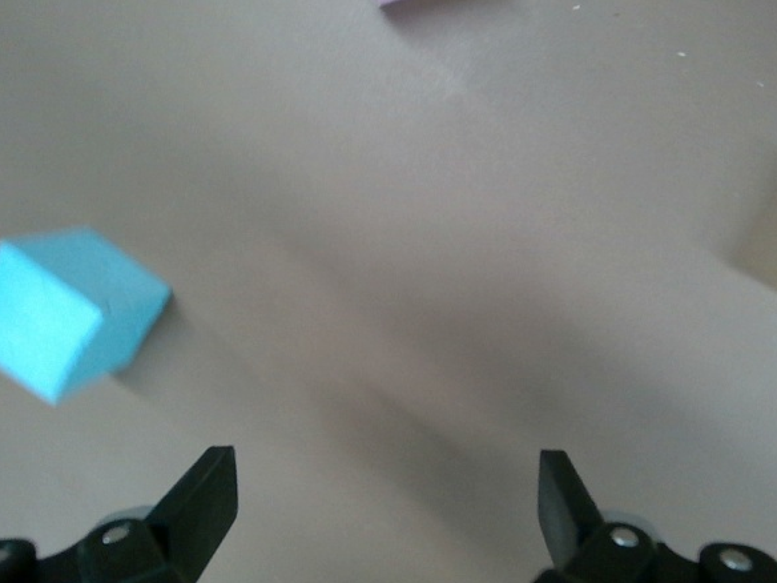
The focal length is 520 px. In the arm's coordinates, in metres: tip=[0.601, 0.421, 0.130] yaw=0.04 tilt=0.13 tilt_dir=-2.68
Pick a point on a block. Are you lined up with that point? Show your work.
Block: at (79, 304)
Spot straight below the gripper: (432, 337)
Gap right in the image ≈ -0.169 m
Gap up in the image ≈ 0.032 m
Image right, in the arm's axes = (cos(yaw), sin(yaw)) = (cos(0.04), sin(0.04)) = (0.999, 0.040)
Image up, in the arm's axes = (-sin(yaw), cos(yaw)) = (-0.040, 0.999)
Move = gap right * image right + gap up * image up = -0.169 * (0.999, 0.040) + 0.032 * (-0.040, 0.999) = (-0.170, 0.025) m
Target = tip + move = (0.601, 0.421) + (-0.170, 0.025) = (0.431, 0.446) m
Distance to move = sqrt((-0.170)^2 + 0.025^2) = 0.172 m
Lined up (within 0.02 m)? 0.172 >= 0.02, so no
